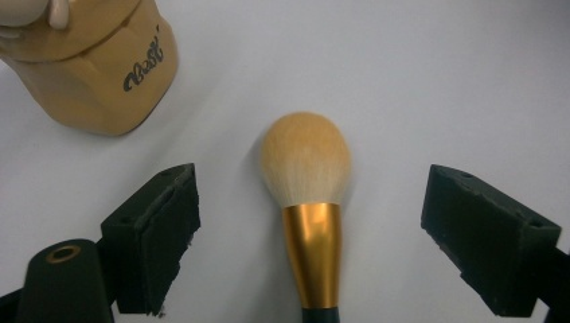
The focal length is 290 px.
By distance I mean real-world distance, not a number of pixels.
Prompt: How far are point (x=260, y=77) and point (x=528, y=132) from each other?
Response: 7.0 inches.

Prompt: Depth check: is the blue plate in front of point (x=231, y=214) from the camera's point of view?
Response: Not in frame.

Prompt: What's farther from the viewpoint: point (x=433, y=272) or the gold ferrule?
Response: Point (x=433, y=272).

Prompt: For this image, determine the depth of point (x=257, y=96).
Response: 7.5 inches.

